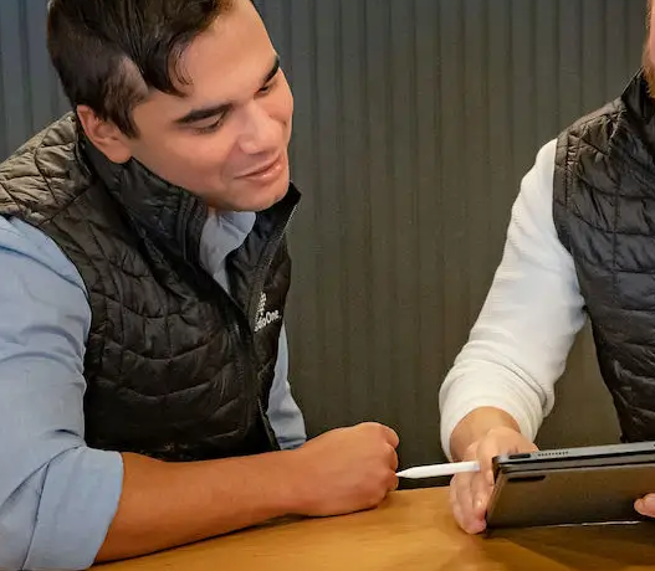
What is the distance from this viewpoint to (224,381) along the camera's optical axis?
1397 mm

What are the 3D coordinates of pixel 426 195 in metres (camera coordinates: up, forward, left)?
(0.18, 2.23, -0.20)

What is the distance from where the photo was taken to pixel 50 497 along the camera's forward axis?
1.10m

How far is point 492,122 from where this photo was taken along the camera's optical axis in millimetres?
2208

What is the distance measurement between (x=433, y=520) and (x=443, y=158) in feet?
3.71

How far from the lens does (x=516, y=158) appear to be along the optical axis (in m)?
2.23

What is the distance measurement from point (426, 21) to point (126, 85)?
3.44 ft

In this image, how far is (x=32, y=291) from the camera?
117 cm

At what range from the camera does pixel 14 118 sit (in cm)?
212

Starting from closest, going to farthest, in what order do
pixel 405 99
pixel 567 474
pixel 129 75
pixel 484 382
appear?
pixel 567 474 < pixel 129 75 < pixel 484 382 < pixel 405 99

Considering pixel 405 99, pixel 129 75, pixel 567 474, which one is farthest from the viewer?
pixel 405 99

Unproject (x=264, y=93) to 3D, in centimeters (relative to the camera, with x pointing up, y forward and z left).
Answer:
(23, 131, 8)

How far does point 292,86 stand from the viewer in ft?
7.10

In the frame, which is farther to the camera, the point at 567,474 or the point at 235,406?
the point at 235,406

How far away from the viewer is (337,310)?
2258 millimetres

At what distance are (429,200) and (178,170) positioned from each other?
3.31 feet

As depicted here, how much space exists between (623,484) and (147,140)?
650 mm

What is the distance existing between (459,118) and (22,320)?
1.26 metres

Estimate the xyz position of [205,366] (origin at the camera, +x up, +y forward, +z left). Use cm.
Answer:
(-10, 136, 15)

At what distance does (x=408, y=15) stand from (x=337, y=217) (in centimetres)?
43

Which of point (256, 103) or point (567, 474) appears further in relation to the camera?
point (256, 103)

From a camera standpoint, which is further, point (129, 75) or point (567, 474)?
point (129, 75)

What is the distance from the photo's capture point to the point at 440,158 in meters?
2.21
